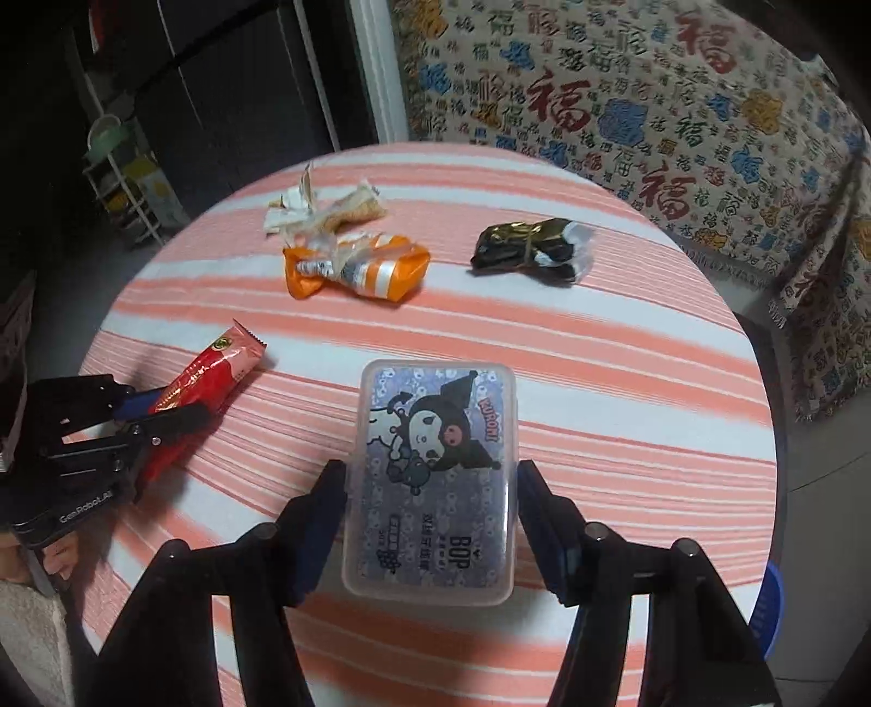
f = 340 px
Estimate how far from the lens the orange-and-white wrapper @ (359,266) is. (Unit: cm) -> Approximately 18.7 cm
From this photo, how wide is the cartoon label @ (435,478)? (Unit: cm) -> Approximately 4.5 cm
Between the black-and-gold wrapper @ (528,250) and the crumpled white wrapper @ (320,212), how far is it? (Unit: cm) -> Approximately 15.7 cm
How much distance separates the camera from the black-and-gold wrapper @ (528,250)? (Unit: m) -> Approximately 0.197 m
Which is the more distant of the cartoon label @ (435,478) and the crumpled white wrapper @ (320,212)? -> The crumpled white wrapper
